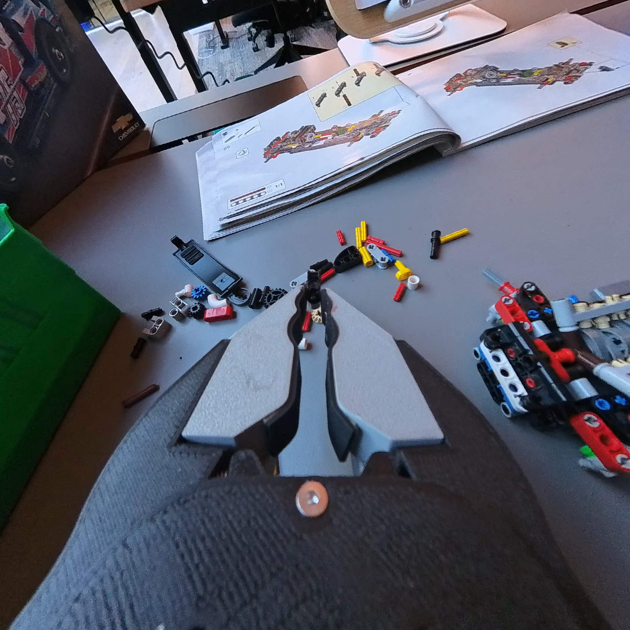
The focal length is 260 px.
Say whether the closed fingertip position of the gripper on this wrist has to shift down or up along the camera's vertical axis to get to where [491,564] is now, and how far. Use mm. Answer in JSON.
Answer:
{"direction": "down", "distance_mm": 55}

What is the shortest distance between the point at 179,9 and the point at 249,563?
6.309 feet

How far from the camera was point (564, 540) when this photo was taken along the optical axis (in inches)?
4.60

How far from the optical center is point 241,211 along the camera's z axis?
0.26 meters

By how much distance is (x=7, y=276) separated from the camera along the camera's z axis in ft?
0.51

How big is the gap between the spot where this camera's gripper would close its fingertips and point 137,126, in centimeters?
48.9

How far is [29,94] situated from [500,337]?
21.54 inches

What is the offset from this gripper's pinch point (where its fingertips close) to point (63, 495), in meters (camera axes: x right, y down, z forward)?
(-0.157, 0.128, 0.013)

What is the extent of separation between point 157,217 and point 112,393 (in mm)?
202

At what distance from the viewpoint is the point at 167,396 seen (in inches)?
2.92

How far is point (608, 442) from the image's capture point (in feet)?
0.37

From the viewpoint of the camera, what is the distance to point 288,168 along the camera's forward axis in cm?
28.7

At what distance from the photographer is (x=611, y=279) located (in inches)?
6.76

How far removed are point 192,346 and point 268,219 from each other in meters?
0.14

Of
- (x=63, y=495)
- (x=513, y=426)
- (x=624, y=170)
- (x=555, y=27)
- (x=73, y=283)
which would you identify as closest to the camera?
(x=513, y=426)

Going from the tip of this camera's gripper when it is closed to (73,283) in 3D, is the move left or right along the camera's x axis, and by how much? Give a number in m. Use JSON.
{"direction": "left", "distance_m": 0.175}

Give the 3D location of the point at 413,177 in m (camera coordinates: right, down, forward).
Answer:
(0.096, -0.134, 0.258)

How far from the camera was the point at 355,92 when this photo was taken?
32.2cm

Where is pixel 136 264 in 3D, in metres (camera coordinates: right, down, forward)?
(-0.180, -0.050, 0.267)

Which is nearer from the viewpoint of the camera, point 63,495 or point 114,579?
point 114,579

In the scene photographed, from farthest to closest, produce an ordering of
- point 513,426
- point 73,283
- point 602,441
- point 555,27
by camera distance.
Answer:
1. point 555,27
2. point 73,283
3. point 513,426
4. point 602,441

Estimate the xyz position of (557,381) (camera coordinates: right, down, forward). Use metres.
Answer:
(0.109, 0.030, 0.119)

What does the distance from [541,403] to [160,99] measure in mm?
3383

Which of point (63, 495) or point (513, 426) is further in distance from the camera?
point (63, 495)

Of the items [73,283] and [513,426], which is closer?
[513,426]

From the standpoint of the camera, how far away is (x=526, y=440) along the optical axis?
0.451 feet

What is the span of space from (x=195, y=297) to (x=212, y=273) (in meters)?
0.03
